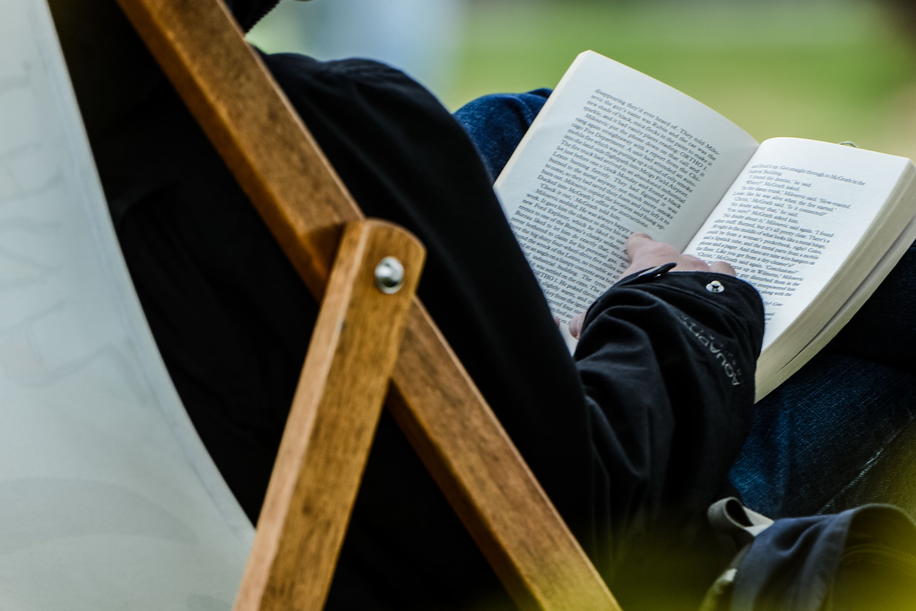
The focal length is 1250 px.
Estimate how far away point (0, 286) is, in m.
0.55
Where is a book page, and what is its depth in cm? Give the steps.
Position in the image: (613, 176)
Endpoints: (528, 256), (695, 101)
Size in pixels = √((695 - 528)² + (256 - 101)²) = 228 px
Actual size ≈ 15.6 cm
Depth = focal length · actual size / size in pixels = 1250 · 15.6 / 228 = 85.5 cm
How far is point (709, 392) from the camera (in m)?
0.64
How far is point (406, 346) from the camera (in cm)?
52.6
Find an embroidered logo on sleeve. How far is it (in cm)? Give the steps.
Position in the image: (714, 350)
Endpoints: (682, 314), (740, 384)
Size in pixels = √((740 - 682)² + (384 - 314)²) = 91 px
Actual size ≈ 4.8 cm
Depth = focal length · actual size / size in pixels = 1250 · 4.8 / 91 = 65.9 cm
